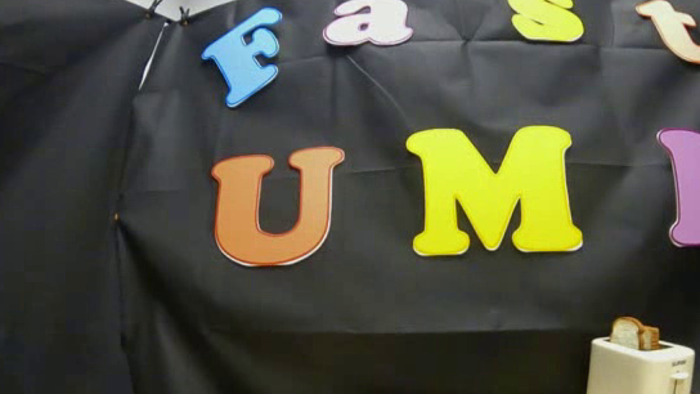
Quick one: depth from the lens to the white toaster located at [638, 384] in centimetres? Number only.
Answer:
44.8
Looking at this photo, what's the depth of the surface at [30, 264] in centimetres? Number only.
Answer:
64.1
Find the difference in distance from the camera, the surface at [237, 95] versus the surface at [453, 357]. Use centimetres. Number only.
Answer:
29.7
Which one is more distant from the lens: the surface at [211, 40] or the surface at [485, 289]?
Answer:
surface at [211, 40]
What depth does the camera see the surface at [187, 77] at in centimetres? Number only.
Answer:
103.3
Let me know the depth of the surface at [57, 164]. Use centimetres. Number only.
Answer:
76.3
